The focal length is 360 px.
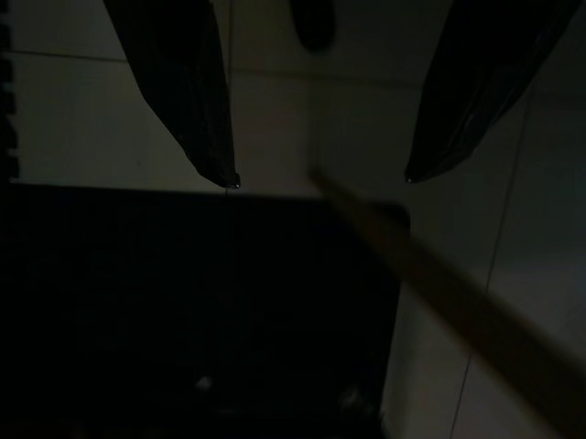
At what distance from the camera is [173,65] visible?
68 mm

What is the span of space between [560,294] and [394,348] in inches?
16.87

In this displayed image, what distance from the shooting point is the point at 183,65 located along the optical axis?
0.068m

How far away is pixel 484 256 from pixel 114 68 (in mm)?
878

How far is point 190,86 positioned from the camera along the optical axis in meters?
0.071

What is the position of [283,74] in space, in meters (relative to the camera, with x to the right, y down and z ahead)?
(-0.019, -0.287, 0.692)

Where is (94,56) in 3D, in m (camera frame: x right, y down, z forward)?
(-0.365, -0.311, 0.663)

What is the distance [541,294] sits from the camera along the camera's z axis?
2.872ft

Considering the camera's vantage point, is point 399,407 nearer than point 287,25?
No

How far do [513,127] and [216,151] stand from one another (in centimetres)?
84.3

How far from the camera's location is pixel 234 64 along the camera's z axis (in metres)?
0.683

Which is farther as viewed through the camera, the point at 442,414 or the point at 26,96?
the point at 442,414

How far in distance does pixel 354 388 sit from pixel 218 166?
0.931 metres

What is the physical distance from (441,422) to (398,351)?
256 millimetres

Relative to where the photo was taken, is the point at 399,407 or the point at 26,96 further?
the point at 399,407

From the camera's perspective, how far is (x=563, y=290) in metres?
0.876

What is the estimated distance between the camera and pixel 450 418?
0.946 metres

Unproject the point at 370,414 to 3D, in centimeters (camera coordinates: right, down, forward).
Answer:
(20.1, 49.5, 93.8)

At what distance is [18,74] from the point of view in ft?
2.201

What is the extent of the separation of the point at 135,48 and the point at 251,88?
0.674 m

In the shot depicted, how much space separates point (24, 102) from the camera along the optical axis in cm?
68.7
